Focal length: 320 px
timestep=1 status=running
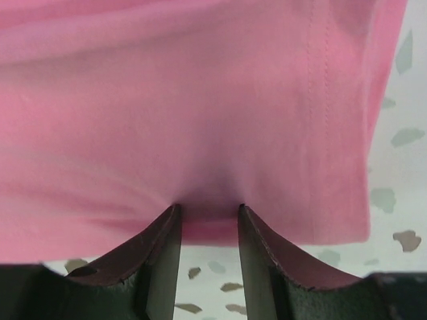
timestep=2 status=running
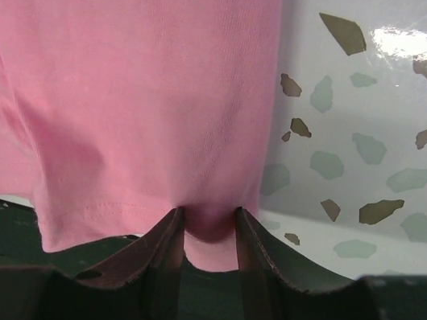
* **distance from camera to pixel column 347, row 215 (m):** 0.14
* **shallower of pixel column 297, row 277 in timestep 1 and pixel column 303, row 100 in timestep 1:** pixel column 297, row 277 in timestep 1
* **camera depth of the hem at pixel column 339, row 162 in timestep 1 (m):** 0.14
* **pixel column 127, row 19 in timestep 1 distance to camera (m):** 0.11
